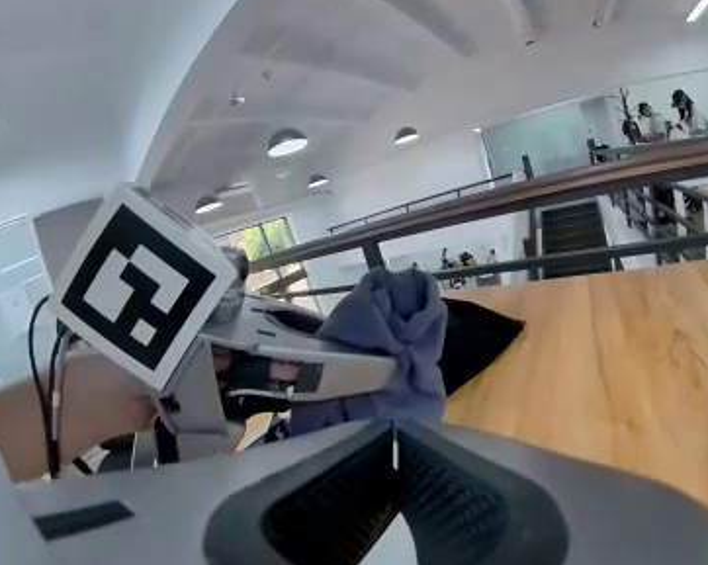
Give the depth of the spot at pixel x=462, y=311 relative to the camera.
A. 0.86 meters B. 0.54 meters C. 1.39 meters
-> B. 0.54 meters
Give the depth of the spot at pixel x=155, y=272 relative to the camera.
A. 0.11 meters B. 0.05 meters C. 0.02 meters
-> A. 0.11 meters
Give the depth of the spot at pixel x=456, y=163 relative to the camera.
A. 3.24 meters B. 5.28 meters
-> B. 5.28 meters
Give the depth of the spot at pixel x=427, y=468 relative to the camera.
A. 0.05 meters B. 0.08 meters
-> B. 0.08 meters
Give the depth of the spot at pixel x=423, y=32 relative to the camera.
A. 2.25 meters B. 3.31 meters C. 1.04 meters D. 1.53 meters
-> B. 3.31 meters
